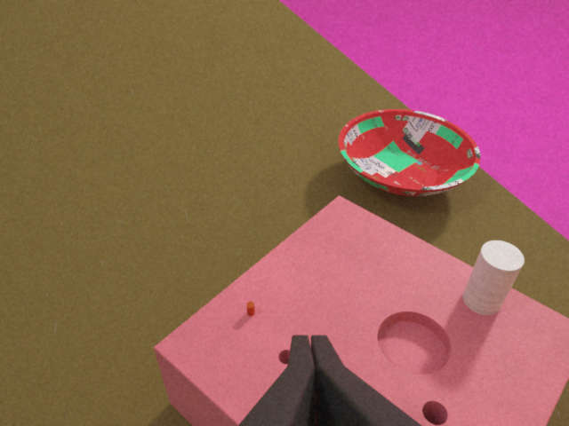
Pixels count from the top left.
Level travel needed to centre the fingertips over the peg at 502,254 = 12.7 cm
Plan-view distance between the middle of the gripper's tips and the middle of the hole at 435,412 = 6.2 cm
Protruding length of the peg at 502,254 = 3.6 cm
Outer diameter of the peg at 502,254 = 2.0 cm
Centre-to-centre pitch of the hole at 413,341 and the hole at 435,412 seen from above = 3.7 cm
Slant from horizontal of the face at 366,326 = 0 deg
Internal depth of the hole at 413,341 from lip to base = 0.9 cm
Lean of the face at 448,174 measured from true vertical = 52 deg
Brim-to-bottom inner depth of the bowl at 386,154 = 2.6 cm
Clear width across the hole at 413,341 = 3.6 cm
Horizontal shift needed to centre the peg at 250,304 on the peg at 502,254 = 12.4 cm
